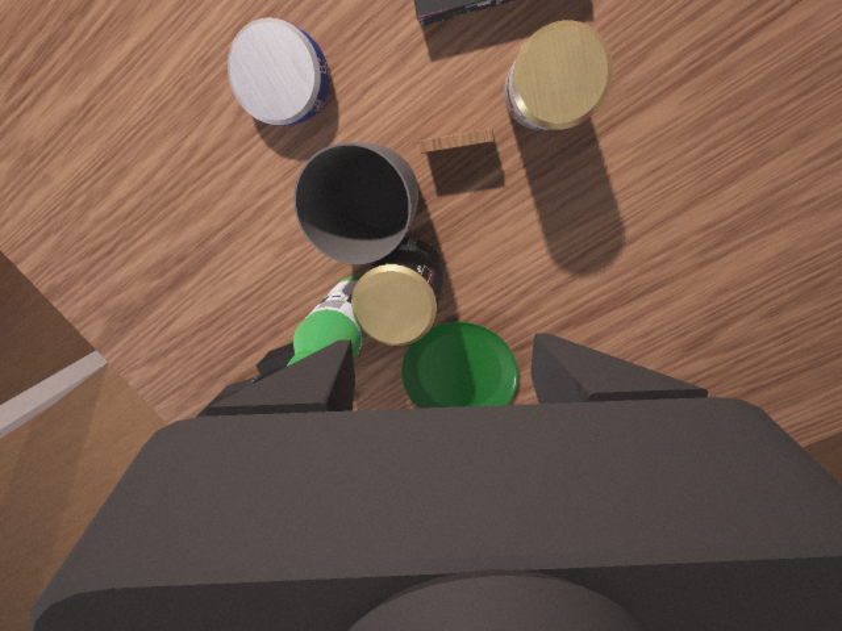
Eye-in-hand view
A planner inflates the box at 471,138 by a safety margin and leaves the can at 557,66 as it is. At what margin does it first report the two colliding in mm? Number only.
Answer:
20
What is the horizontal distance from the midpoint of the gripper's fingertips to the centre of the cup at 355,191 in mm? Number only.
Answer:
91
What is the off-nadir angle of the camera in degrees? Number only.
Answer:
22
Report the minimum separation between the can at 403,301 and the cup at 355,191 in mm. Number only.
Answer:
6
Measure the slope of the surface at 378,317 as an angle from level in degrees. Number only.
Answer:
0
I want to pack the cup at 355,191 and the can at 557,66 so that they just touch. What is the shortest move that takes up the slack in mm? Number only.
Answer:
96
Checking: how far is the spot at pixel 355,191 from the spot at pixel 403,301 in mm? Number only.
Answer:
147
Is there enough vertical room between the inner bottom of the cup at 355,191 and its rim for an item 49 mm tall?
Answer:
Yes.
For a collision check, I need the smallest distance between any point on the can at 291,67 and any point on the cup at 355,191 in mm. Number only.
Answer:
47
